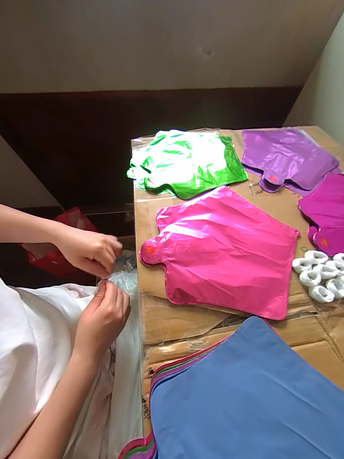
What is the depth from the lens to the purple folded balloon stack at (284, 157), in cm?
42.0
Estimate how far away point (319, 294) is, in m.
0.238
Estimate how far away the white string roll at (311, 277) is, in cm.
25.3
